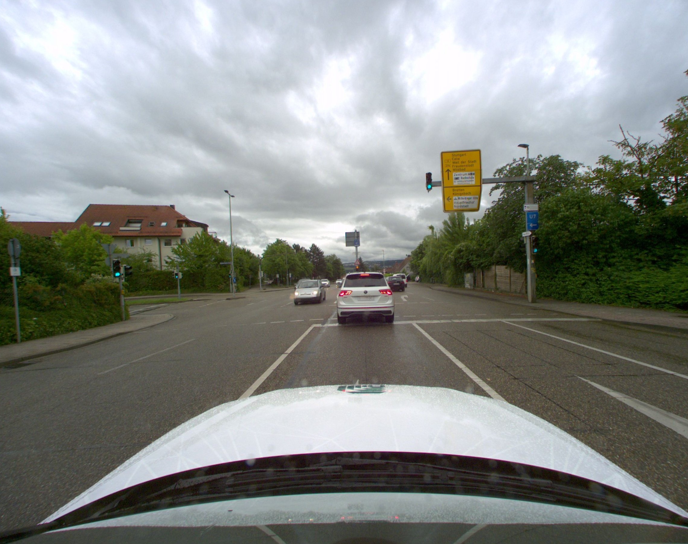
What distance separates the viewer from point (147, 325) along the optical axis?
41.5 ft

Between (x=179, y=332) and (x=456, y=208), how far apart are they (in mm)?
12866

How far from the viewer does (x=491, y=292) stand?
804 inches

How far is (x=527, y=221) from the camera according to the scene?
46.2 feet

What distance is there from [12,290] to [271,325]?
8318mm

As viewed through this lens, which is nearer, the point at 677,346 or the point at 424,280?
the point at 677,346

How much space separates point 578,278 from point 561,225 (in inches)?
104

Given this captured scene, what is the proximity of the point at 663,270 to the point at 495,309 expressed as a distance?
6.03 metres

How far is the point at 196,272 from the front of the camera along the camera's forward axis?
133ft

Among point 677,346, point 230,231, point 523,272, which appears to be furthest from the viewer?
point 230,231

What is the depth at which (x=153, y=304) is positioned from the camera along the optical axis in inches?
1118

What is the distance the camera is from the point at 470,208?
1431 centimetres

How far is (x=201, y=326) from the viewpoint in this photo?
10927 mm

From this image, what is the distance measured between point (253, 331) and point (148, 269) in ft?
128

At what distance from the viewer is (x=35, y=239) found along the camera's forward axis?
39.2 ft

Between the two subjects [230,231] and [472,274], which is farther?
[230,231]

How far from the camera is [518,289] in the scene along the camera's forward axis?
18.3m

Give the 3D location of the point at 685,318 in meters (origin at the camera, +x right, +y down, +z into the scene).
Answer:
(10.19, 1.36, 8.18)

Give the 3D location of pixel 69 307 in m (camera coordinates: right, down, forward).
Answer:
(-10.14, 1.32, 11.33)

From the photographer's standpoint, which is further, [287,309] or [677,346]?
[287,309]

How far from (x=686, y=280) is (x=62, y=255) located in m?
23.3

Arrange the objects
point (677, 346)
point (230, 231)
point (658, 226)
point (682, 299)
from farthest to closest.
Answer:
point (230, 231) → point (658, 226) → point (682, 299) → point (677, 346)

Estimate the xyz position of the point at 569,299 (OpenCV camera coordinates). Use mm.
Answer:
(10801, 1299, 13381)
